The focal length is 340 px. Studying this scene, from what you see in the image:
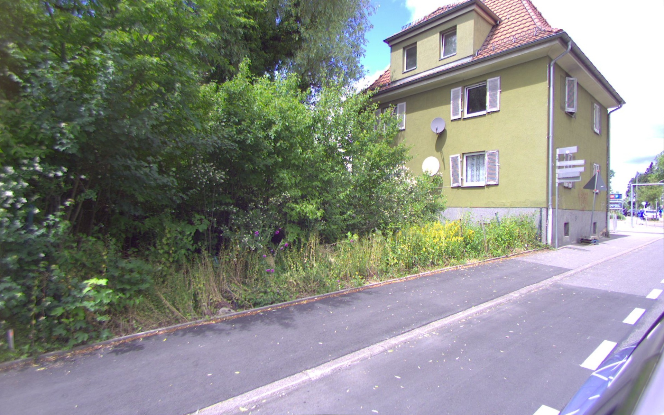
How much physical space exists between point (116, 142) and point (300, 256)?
12.1 feet

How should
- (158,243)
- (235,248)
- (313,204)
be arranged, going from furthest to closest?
(313,204) > (235,248) > (158,243)

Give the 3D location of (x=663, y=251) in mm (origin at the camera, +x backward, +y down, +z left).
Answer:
(-11955, 1607, -11687)

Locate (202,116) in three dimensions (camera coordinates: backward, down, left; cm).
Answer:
(-613, -150, 223)

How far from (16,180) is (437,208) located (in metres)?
11.2

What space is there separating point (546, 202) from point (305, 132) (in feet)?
30.5

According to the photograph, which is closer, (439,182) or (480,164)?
(439,182)

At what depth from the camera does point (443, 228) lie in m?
9.68

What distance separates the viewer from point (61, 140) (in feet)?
11.0

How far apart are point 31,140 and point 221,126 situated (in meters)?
2.56

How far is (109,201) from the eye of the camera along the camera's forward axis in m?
4.92

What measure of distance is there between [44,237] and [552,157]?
44.7ft

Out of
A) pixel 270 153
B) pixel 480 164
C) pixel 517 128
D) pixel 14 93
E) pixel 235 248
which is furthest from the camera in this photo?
pixel 480 164

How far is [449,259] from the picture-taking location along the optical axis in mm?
8202

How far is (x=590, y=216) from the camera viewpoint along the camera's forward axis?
1521 centimetres

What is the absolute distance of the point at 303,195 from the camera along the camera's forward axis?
7.36 m

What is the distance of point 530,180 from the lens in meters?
12.3

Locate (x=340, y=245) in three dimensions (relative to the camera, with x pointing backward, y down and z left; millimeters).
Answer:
(-6702, 785, -259)

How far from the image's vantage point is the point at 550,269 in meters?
8.04

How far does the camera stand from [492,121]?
13.3 metres

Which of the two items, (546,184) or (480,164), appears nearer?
(546,184)

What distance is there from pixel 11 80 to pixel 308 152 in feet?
14.5

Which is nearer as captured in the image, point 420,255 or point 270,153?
point 270,153
